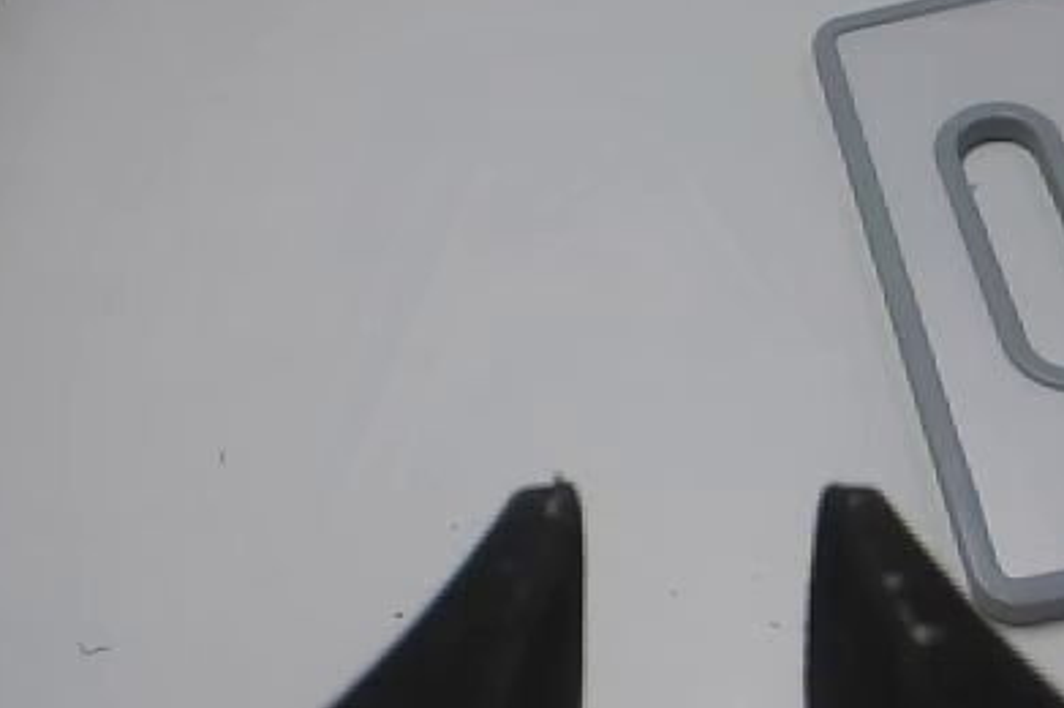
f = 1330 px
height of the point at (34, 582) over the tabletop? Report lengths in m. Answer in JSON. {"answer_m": 0.000}
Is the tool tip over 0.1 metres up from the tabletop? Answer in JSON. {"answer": true}
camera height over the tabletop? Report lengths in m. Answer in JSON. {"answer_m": 0.337}
